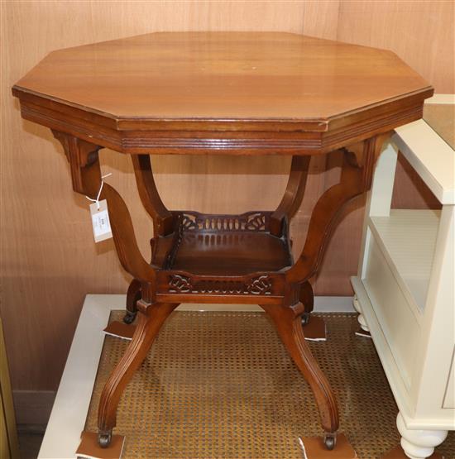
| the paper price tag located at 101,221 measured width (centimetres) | 3.3 |
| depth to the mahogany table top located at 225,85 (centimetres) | 190.6 |
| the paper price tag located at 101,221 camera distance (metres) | 1.996 |
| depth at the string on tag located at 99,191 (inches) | 76.8 |
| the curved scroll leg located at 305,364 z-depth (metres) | 2.138 |
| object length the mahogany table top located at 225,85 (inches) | 30.6 |
